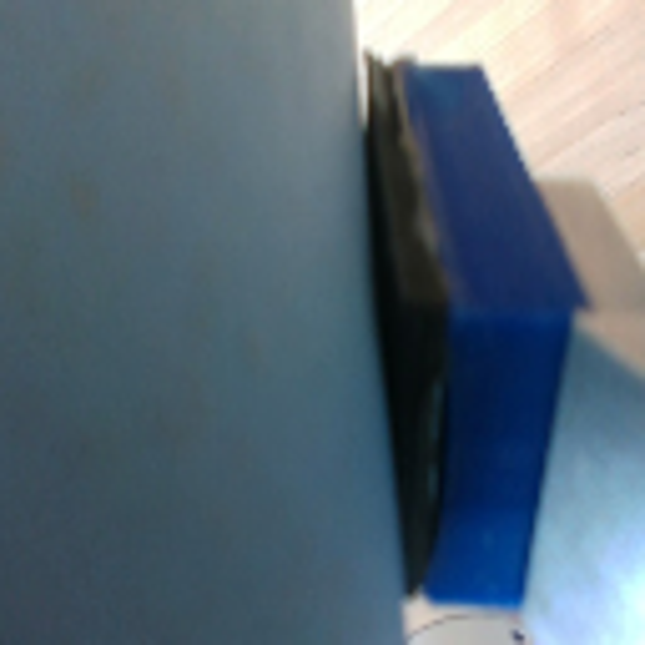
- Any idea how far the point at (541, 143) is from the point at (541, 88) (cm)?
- Between the point at (541, 143) and the point at (541, 88), the distance is 2.3 centimetres.
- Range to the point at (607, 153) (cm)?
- The estimated depth of the point at (607, 153) from the camera is 32.9 centimetres.
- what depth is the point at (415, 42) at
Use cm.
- From where the picture was taken, the point at (415, 42) is about 29.7 centimetres away.
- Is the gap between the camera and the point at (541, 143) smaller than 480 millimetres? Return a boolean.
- True
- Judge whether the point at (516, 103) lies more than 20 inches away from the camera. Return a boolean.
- False
